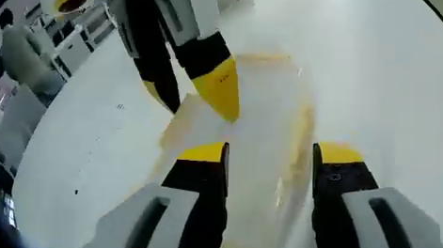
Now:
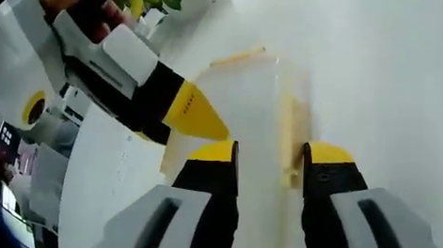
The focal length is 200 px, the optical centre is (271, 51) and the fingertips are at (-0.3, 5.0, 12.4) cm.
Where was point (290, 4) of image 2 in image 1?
[312, 22]
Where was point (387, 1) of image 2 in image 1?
[402, 44]
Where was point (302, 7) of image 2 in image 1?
[323, 28]
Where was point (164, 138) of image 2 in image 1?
[174, 107]
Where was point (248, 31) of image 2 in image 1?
[267, 35]
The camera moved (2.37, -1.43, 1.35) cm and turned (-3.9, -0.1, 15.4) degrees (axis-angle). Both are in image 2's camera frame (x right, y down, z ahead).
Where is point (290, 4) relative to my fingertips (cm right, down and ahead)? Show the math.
Match in image 1: (312, 22)
Lens distortion: small
With the camera's turn undone = (312, 22) rotated by (3.9, 0.1, -15.4) degrees = (302, -2)
Shift in x = 302 - 290 = 12 px
Pixels from centre = 302 - 271 = 31 px
Depth = (focal length × move right - pixels from centre × move ahead) / shift = (200 × 2.37 - 31 × 1.35) / 12 = (474 - 41.85) / 12 = 432.15 / 12 = 36.0 cm
Right of the camera ≈ 3.4 cm
Down from the camera ≈ -8.8 cm
Offset = (right, down, depth) - fingertips = (3.4, -8.8, 36.0) - (-0.3, 5.0, 12.4) = (3.7, -13.8, 23.6) cm
Between the fingers? no
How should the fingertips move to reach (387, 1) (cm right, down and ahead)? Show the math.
Match in image 1: (402, 44)
Lens distortion: too large to triangulate
Estimated depth ≈ 24.8 cm
Right of the camera ≈ 16.9 cm
Down from the camera ≈ -7.3 cm
Offset = (right, down, depth) - fingertips = (16.9, -7.3, 24.8) - (-0.3, 5.0, 12.4) = (17.2, -12.3, 12.4) cm
Between the fingers? no
